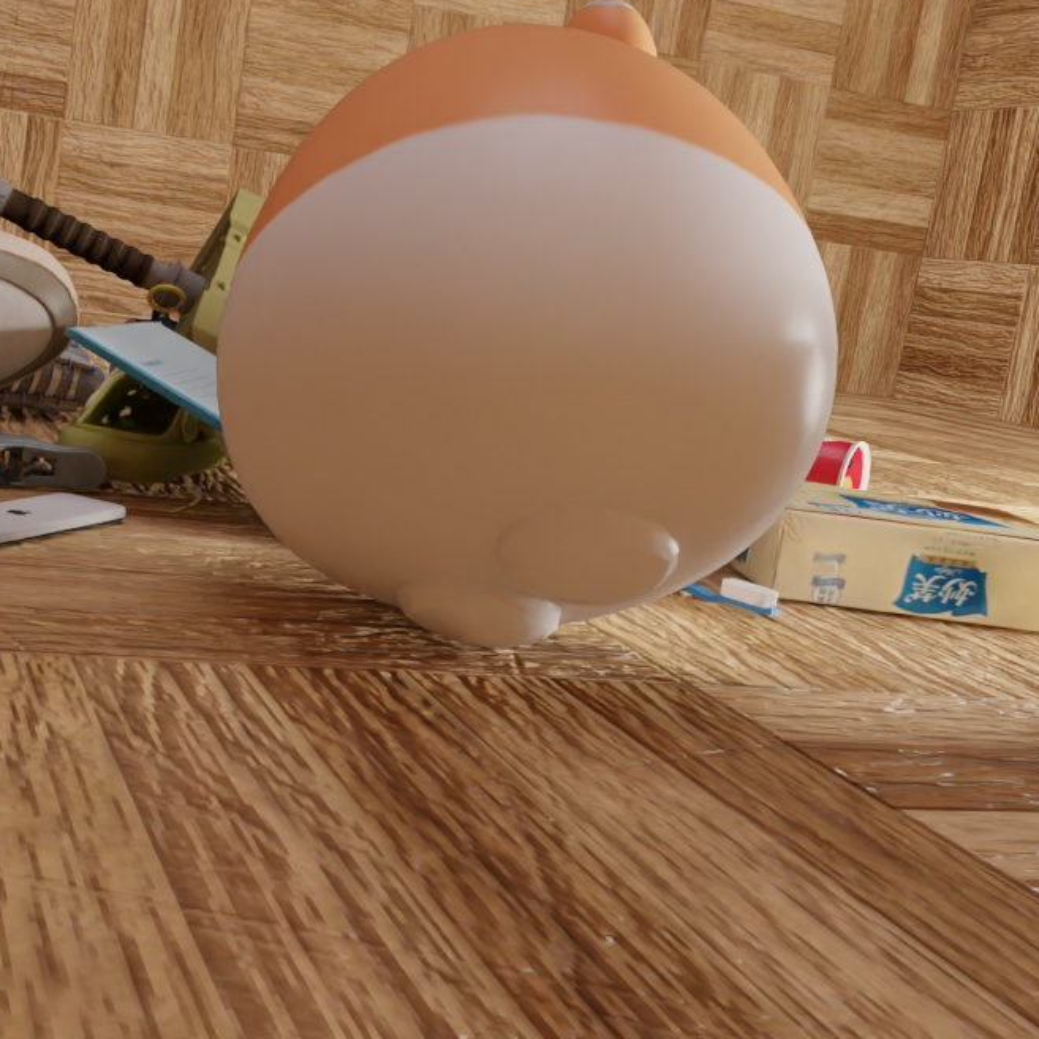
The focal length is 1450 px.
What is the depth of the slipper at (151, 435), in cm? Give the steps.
Opposite edges: (104, 380), (218, 465)
True span across the view ≈ 9.4 cm
Span in pixels = √((218 − 104)² + (465 − 380)²) = 142 px
Distance = focal length × true span ÷ span in pixels = 1450 × 9.4 ÷ 142 = 96.0 cm
